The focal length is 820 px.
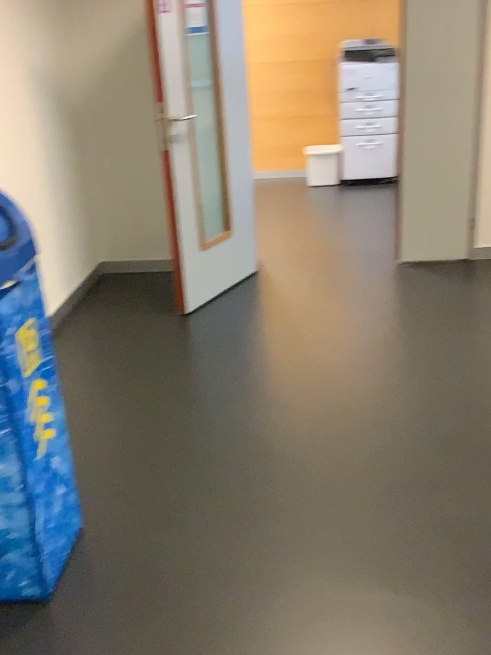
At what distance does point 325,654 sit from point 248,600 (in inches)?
11.7

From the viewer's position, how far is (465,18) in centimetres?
475

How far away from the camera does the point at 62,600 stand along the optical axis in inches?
88.8

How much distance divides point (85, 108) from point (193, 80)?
807mm

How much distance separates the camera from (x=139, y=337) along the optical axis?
4.21 metres

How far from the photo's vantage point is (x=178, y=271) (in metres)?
4.38

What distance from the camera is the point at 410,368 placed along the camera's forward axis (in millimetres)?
3596

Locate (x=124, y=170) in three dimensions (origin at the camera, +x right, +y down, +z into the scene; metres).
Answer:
(-0.73, -0.95, 5.07)

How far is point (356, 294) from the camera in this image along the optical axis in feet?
15.3

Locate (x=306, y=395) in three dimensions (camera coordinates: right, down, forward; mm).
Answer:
(253, 282, 3412)

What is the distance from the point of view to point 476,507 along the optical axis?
2524 millimetres

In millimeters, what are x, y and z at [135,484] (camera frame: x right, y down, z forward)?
(-378, 540, 2829)

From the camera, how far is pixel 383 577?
2.24m

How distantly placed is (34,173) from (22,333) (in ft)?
8.00

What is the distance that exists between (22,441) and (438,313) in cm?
260

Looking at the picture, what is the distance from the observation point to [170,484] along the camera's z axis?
2815 millimetres

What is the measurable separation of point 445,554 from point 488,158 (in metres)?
3.21
